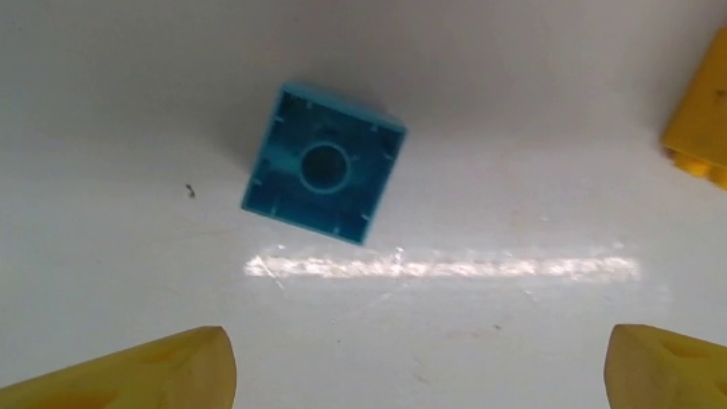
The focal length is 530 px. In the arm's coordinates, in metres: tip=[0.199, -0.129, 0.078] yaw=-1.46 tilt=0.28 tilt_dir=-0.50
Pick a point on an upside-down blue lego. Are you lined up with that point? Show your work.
Upside-down blue lego: pixel (325, 164)
Going straight down, the gripper lands at: (382, 228)
Offset right in the picture ≈ -0.014 m
Offset up in the picture ≈ 0.025 m
Picture right, in the arm's axes = (cos(yaw), sin(yaw)) = (cos(-1.46), sin(-1.46)) = (0.111, -0.994)
Picture up, in the arm's axes = (-sin(yaw), cos(yaw)) = (0.994, 0.111)
Move = offset right × picture right + offset up × picture up = -0.014 × (0.111, -0.994) + 0.025 × (0.994, 0.111) = (0.023, 0.017) m
New position = tip + move = (0.199, -0.129) + (0.023, 0.017) = (0.222, -0.112) m
Length of the move = √(0.023² + 0.017²) = 0.029 m
Lined up (within 0.02 m)? 0.029 ≥ 0.02, so no
